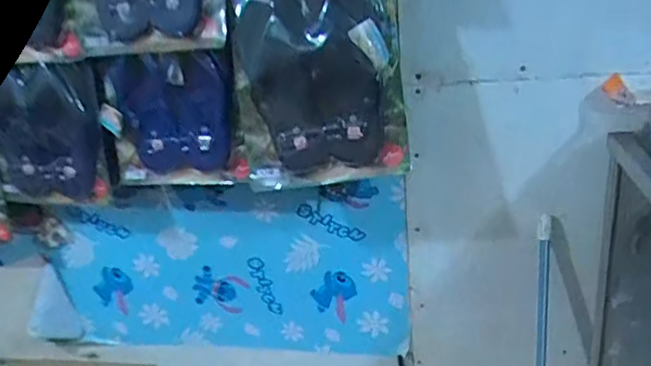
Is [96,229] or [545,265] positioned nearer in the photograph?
[545,265]

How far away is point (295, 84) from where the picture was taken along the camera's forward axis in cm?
81.5

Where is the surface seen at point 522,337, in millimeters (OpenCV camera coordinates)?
(376, 294, 1136)

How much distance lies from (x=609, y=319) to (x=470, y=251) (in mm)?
277

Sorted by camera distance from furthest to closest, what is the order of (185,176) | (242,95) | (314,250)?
1. (314,250)
2. (185,176)
3. (242,95)

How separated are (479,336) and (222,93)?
2.205 ft

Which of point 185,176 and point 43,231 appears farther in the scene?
point 43,231

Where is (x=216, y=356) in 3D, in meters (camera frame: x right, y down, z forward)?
(-0.232, 0.369, 1.270)

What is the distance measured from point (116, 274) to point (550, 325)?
0.842m

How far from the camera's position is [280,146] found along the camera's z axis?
860 millimetres

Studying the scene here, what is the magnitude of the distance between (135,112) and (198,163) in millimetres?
127

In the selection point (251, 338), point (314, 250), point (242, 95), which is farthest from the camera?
point (251, 338)

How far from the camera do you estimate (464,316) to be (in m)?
1.125

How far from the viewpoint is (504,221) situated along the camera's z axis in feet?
3.385

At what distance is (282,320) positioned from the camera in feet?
3.919

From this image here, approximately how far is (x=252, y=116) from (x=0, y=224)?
576 millimetres

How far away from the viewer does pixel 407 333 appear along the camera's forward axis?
3.797ft

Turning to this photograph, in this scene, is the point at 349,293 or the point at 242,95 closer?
the point at 242,95

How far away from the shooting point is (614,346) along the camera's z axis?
3.359ft

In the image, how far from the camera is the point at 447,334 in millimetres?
1150

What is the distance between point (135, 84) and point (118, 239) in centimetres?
37.2

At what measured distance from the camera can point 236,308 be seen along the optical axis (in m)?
1.200

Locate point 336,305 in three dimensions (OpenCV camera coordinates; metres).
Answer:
(0.021, 0.237, 1.156)
